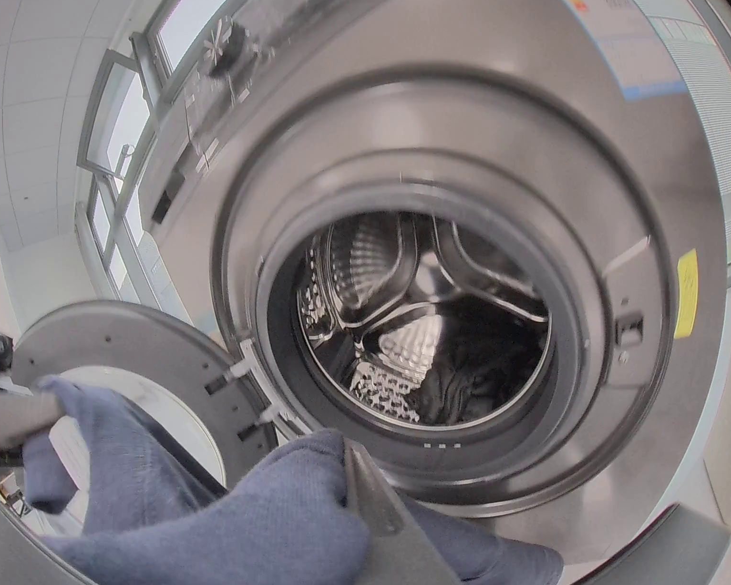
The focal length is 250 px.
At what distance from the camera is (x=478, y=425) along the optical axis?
273 mm

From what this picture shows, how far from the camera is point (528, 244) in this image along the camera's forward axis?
0.138 m

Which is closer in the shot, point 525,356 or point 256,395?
point 256,395

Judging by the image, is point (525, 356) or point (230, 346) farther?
point (525, 356)

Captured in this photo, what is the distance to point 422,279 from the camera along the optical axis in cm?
46.7

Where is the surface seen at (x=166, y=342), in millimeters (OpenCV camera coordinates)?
(-235, 58, 233)

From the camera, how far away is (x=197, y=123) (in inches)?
7.12

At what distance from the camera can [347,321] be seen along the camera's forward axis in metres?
0.591

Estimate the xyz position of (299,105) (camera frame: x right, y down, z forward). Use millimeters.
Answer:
(-44, -141, 155)

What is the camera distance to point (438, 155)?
147 millimetres

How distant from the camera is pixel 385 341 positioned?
572 millimetres

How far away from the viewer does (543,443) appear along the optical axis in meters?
0.171

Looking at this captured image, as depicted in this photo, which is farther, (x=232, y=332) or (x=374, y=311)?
(x=374, y=311)

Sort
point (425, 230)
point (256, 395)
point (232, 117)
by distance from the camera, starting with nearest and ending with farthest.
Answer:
1. point (232, 117)
2. point (256, 395)
3. point (425, 230)

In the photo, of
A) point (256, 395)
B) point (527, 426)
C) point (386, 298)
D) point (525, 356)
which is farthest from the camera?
point (386, 298)

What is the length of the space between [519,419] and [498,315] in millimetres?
247

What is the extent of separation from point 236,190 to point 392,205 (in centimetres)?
15.6

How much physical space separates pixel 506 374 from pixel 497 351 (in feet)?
0.153

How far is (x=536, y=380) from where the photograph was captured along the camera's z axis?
0.227 metres

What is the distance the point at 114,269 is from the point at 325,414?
386.7 cm

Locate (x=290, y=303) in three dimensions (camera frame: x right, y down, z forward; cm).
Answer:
(-9.5, 1.3, 30.3)

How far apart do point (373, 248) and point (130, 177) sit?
8.098 ft

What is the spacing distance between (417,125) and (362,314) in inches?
18.05
